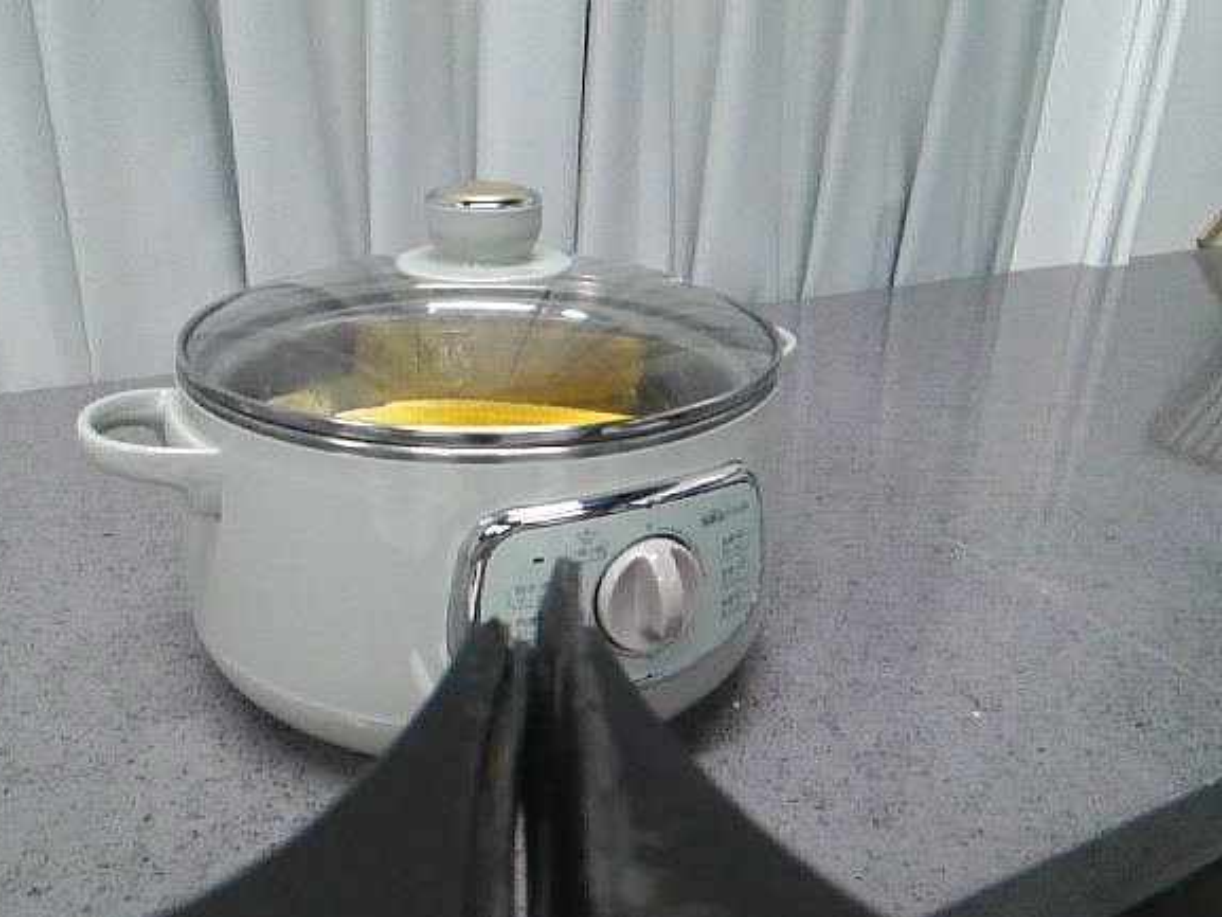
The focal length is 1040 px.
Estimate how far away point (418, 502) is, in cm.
32.3
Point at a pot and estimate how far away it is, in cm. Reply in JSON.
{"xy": [409, 486], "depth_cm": 32.1}
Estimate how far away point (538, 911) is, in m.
0.096
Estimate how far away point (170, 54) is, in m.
0.710
